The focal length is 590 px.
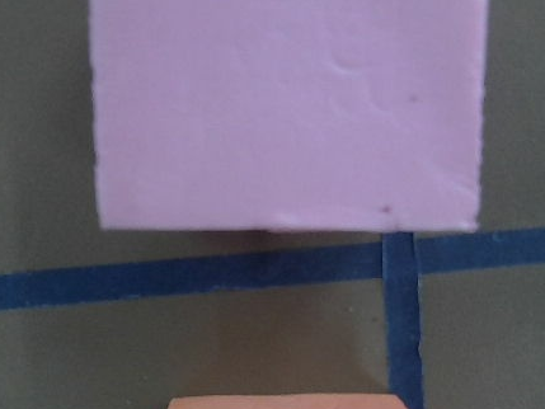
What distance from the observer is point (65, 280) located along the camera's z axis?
15.3 centimetres

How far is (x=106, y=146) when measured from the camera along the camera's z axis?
0.308 ft

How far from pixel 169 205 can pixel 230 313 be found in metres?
0.068

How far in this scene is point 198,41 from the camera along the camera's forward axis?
0.094m

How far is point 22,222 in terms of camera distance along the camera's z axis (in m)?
0.151

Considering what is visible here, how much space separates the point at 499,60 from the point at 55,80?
0.375 ft

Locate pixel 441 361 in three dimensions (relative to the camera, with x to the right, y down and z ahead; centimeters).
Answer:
(4.7, 4.3, 16.2)

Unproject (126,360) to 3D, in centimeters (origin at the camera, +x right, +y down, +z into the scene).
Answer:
(-3.9, 4.2, 15.6)

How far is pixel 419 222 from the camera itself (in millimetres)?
99

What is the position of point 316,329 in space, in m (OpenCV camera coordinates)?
(0.012, 0.034, 0.159)

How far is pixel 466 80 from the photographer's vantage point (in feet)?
0.321

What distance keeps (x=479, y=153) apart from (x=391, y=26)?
0.082ft

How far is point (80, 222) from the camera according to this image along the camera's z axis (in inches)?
6.01

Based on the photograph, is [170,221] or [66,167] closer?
[170,221]

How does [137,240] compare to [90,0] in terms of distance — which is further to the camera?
[137,240]

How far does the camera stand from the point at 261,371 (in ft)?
0.520

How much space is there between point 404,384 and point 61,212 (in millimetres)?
104

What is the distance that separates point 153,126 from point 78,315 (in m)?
0.080

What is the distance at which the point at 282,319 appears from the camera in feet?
0.519

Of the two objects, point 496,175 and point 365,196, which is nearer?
point 365,196
